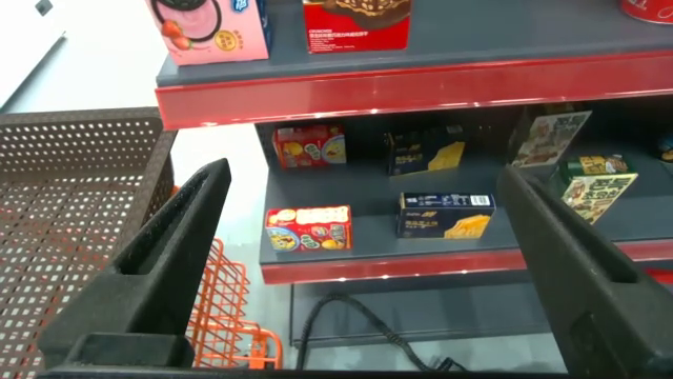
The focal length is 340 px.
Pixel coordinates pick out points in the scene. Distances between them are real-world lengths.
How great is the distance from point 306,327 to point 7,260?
801 mm

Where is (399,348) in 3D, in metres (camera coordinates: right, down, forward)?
(0.189, 0.471, 1.042)

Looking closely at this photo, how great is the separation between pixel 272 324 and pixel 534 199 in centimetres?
112.7

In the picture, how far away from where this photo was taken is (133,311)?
0.073 m

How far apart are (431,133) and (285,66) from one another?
17.72 inches

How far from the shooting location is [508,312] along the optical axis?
1033 millimetres

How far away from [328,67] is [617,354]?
30.7 centimetres

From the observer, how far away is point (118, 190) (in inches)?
17.13

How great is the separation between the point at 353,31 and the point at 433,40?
0.282 ft

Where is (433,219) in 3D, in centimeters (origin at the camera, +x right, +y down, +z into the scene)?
(18.9, 5.0, 67.0)

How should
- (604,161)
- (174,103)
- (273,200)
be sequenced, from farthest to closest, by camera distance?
(273,200) → (604,161) → (174,103)

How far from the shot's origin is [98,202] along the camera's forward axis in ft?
1.396

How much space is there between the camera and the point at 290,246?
2.398ft

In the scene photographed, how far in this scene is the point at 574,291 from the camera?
0.084 meters

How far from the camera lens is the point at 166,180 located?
1.405 ft

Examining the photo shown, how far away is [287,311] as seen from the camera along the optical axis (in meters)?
1.134

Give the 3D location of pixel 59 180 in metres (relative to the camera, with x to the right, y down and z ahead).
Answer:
(-0.369, -0.018, 0.452)

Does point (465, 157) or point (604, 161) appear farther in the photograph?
point (465, 157)

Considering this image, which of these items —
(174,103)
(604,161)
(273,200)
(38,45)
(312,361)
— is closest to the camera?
(174,103)

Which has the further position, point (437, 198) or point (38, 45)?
point (38, 45)

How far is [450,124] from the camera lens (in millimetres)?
750

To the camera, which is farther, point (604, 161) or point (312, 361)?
point (312, 361)

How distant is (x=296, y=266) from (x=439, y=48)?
0.531m
